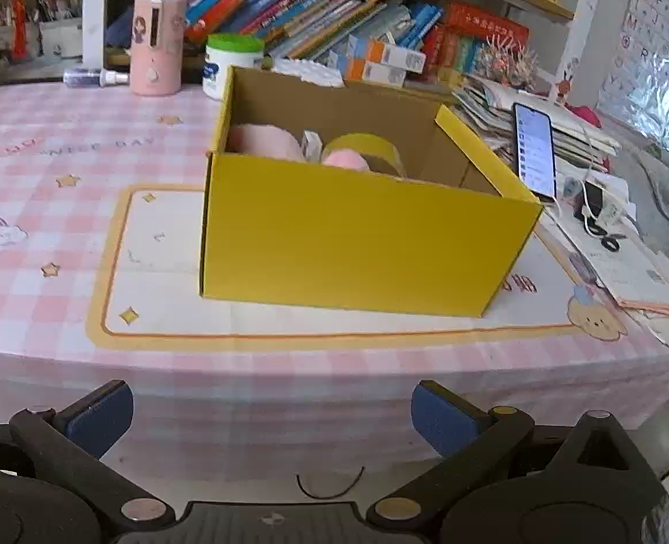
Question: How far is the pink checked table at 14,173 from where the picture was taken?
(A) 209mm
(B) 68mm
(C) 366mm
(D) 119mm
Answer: C

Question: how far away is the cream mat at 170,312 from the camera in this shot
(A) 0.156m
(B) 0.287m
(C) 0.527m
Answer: B

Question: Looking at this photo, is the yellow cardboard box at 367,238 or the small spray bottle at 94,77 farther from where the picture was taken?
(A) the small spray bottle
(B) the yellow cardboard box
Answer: A

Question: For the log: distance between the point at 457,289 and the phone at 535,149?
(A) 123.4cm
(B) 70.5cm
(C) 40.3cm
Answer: C

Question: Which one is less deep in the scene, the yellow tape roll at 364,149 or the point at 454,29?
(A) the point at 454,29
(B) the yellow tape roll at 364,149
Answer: B

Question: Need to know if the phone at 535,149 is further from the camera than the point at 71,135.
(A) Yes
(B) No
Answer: A

